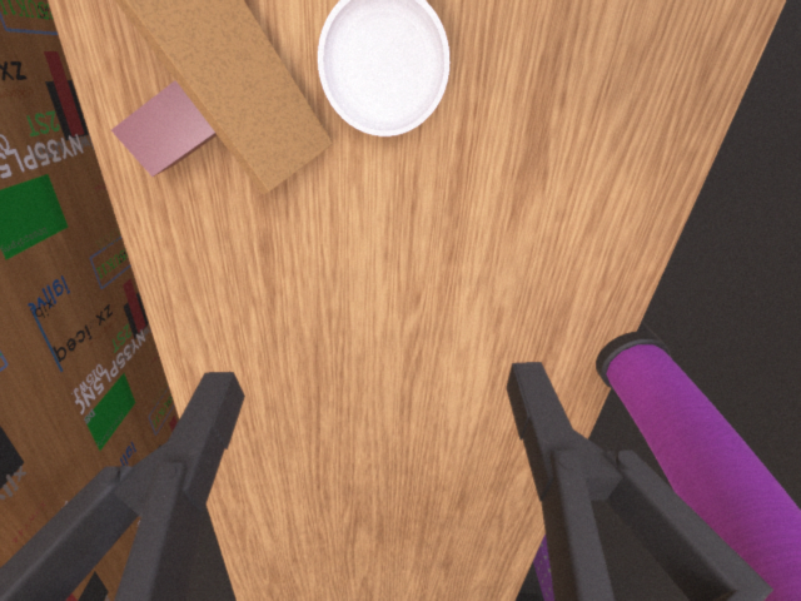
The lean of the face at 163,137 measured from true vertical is 90°.
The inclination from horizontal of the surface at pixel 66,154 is 90°.
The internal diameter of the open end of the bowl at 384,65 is 0.10m.
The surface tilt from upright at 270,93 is 46°.
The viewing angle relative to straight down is 31°.
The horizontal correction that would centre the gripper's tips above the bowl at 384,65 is 0.09m.
